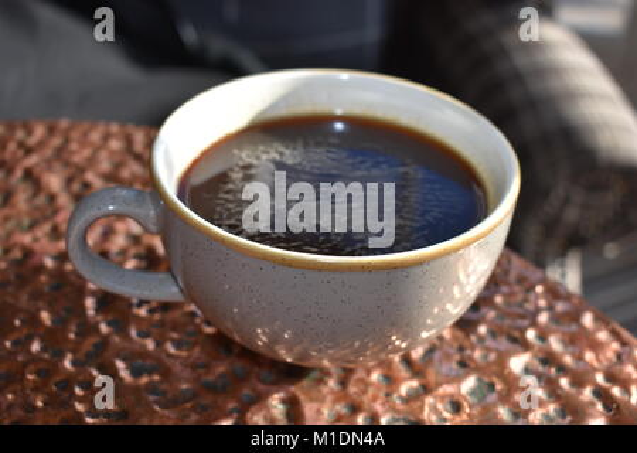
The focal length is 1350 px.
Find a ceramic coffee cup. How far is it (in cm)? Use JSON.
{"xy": [288, 278], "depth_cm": 37.6}
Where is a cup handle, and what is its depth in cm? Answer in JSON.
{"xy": [105, 268], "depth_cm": 42.6}
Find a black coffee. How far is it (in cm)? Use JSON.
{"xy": [329, 163], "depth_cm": 44.9}
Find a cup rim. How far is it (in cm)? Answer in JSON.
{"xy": [337, 258], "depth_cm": 37.1}
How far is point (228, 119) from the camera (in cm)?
45.8
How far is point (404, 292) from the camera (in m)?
0.382
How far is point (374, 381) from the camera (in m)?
0.427
